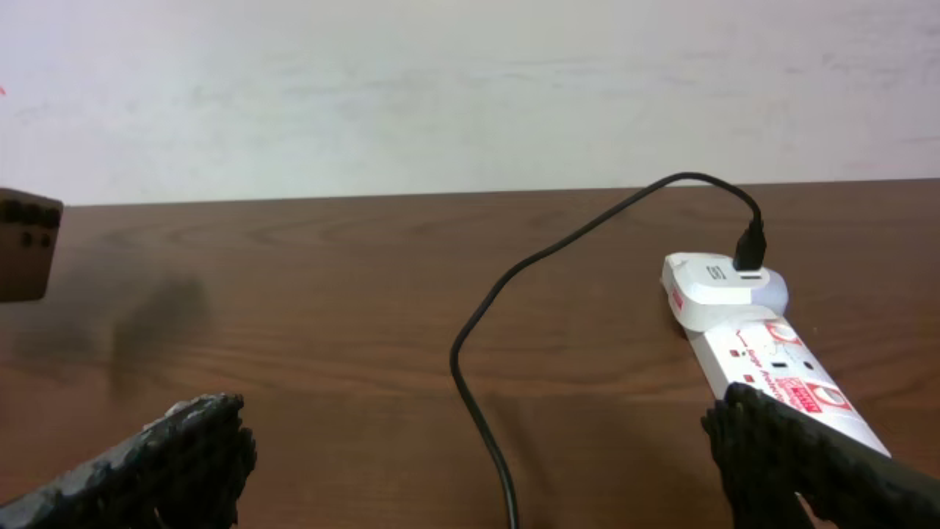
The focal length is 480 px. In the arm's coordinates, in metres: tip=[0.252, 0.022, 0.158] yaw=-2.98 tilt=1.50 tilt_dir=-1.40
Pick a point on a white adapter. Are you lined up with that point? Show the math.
White adapter: at (721, 279)
Going straight down, the gripper lands: below the image
Offset right in the image ≈ 0.160 m
Offset up in the image ≈ 0.204 m
Image right, in the arm's axes = (cos(yaw), sin(yaw)) = (cos(-2.98), sin(-2.98)) = (-0.987, -0.161)
Image up, in the arm's axes = (-sin(yaw), cos(yaw)) = (0.161, -0.987)
Move = offset right × image right + offset up × image up = 0.160 × (-0.987, -0.161) + 0.204 × (0.161, -0.987) = (-0.125, -0.227) m
Goal = tip + move = (0.252, 0.022) + (-0.125, -0.227) = (0.127, -0.205) m
Distance to move = √((-0.125)² + (-0.227)²) = 0.259 m
Lined up (within 0.02 m)? 0.259 ≥ 0.02, so no
